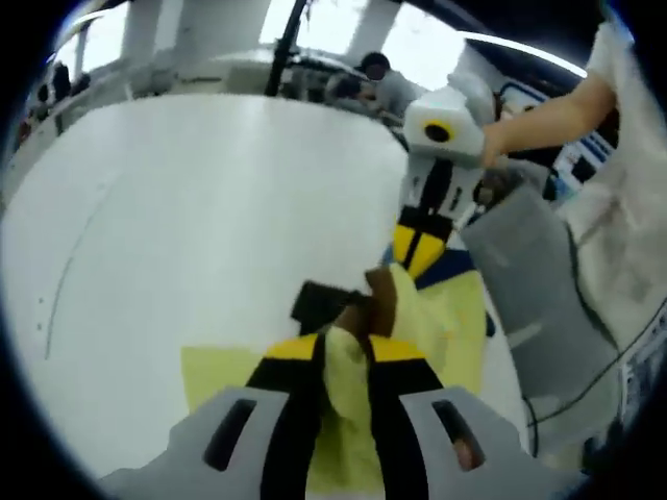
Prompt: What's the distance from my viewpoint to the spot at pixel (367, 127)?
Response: around 55.6 centimeters

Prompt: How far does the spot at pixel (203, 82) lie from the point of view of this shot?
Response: around 276.2 centimeters

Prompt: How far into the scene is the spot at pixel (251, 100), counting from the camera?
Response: around 48.2 centimeters

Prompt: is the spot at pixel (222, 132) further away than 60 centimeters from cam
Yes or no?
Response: no

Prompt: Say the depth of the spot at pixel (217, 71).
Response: around 287.0 centimeters

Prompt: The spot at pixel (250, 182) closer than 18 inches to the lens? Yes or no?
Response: yes

